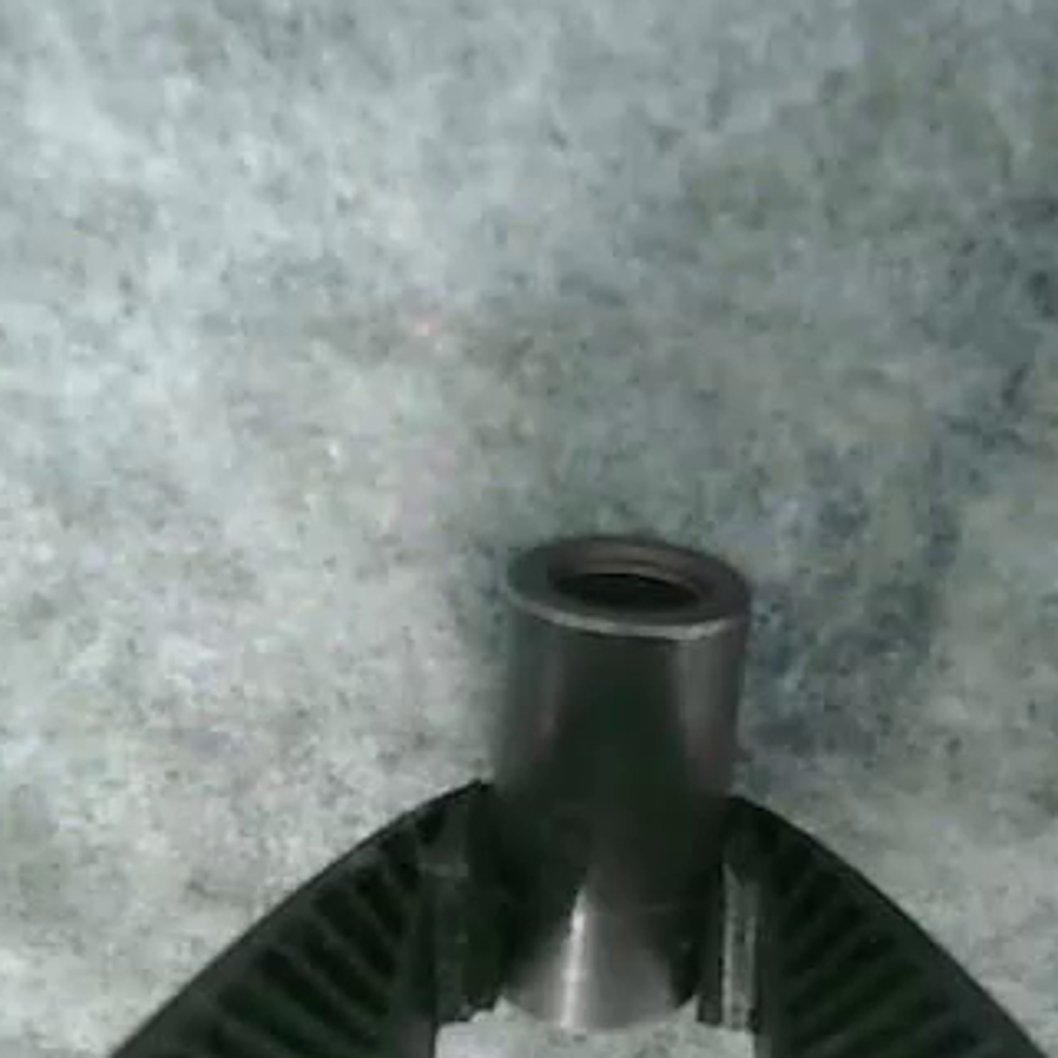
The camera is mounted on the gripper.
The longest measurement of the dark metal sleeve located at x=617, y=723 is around 1.5 in.
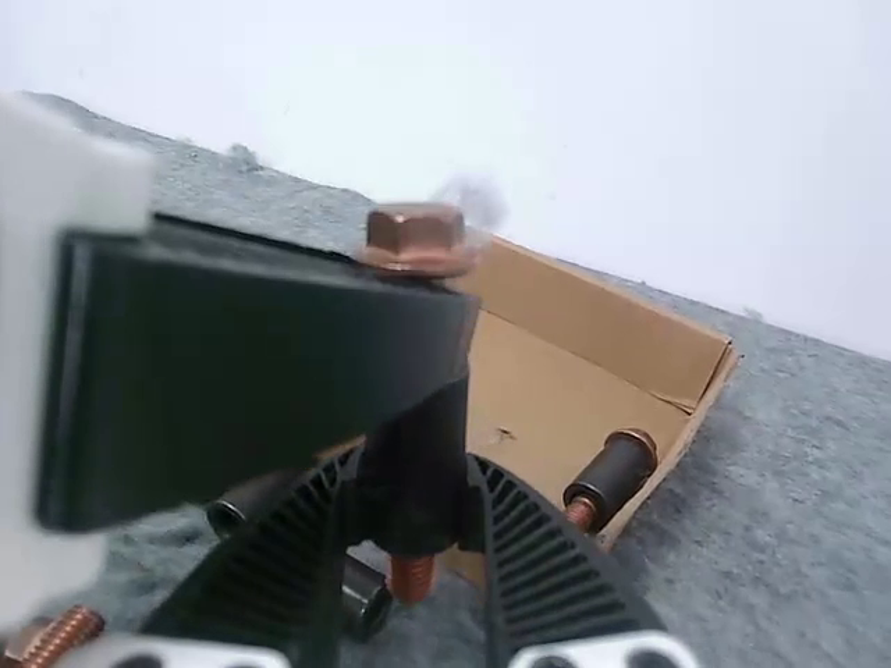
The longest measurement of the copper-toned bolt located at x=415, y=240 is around 0.7 in.
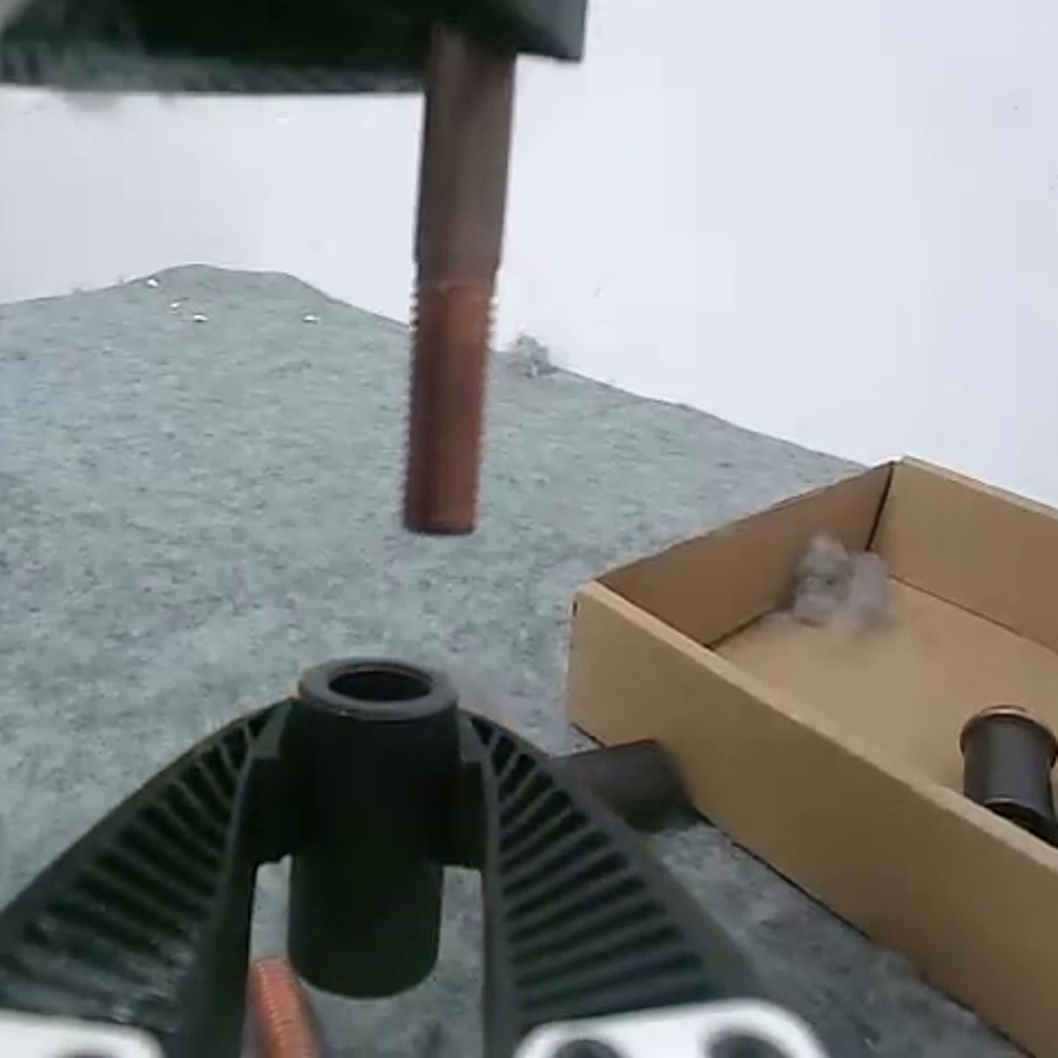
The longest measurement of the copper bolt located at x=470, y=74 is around 2.0 in.
